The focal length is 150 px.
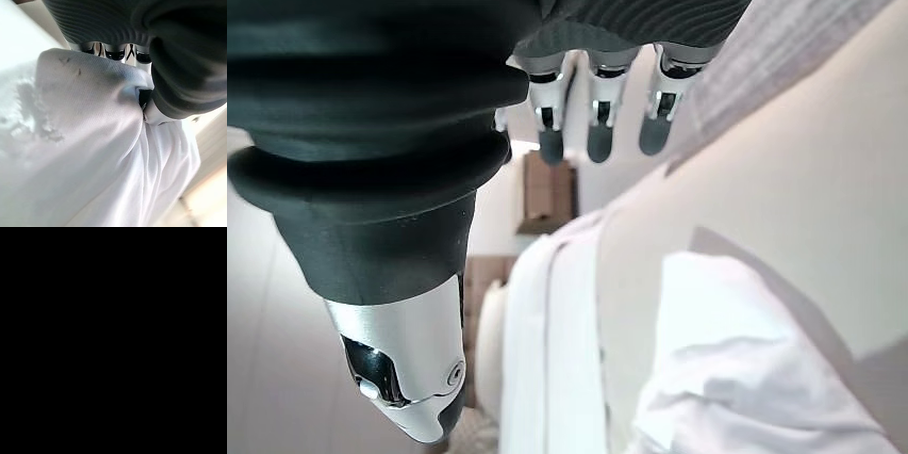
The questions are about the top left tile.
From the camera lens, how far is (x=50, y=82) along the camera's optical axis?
10.5cm

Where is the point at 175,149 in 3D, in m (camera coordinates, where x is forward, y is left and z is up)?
(0.110, -0.048, -0.028)

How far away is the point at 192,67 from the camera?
0.053 meters

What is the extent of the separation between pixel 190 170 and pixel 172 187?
0.021 m

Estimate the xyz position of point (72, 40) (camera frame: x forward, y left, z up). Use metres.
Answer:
(0.089, 0.022, 0.041)

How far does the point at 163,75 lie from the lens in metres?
0.064

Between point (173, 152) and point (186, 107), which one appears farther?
point (173, 152)

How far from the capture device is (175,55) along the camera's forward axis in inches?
2.17

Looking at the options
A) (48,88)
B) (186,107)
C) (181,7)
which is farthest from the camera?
(48,88)

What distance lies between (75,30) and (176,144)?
0.098 metres

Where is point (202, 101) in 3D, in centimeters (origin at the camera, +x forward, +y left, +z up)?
(6.5, -4.1, 0.6)

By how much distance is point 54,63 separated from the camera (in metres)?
0.103

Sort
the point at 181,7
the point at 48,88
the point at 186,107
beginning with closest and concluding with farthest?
the point at 181,7 < the point at 186,107 < the point at 48,88

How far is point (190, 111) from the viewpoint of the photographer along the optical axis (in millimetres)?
70

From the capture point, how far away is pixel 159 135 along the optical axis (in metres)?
0.105

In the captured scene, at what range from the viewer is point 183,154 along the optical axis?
4.34 inches

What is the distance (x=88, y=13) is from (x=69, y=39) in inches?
1.36

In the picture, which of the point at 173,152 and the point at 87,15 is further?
the point at 173,152

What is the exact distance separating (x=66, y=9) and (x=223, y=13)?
0.200 feet

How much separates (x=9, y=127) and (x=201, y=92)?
5.10 inches

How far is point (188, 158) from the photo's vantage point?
4.42 inches

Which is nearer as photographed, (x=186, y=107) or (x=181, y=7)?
(x=181, y=7)

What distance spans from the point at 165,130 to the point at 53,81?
0.281 ft
